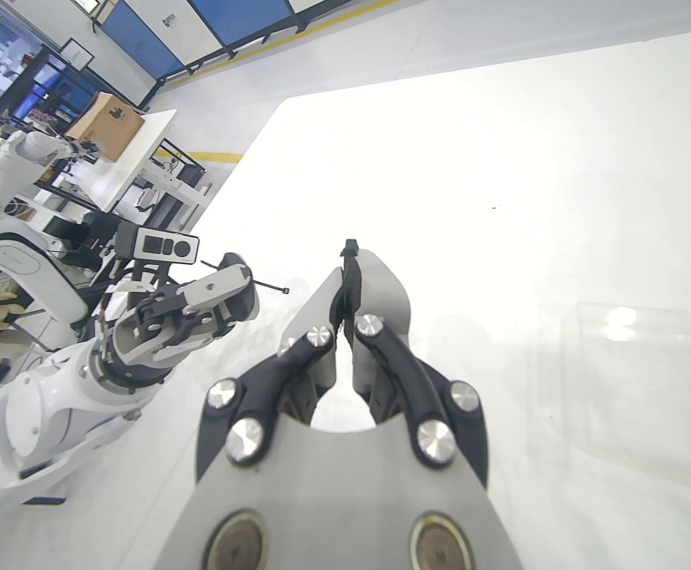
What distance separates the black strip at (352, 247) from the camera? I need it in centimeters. 12.4
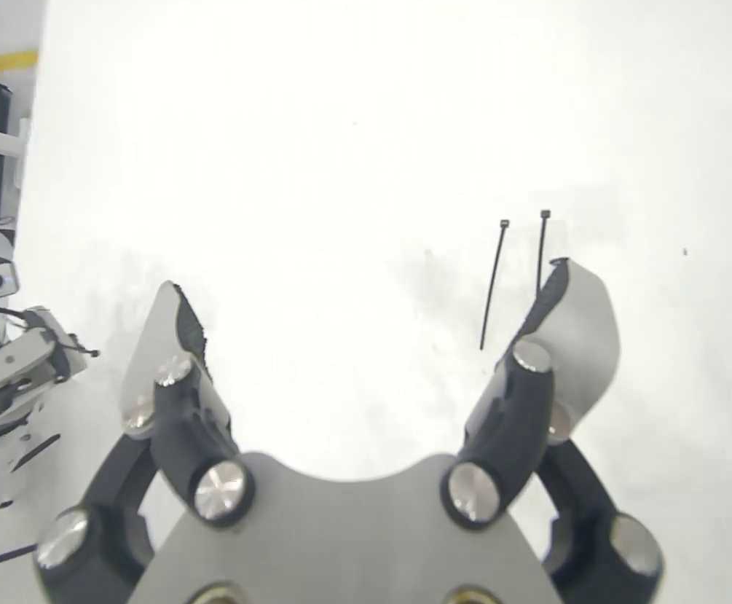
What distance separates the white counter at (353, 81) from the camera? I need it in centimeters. 26.3
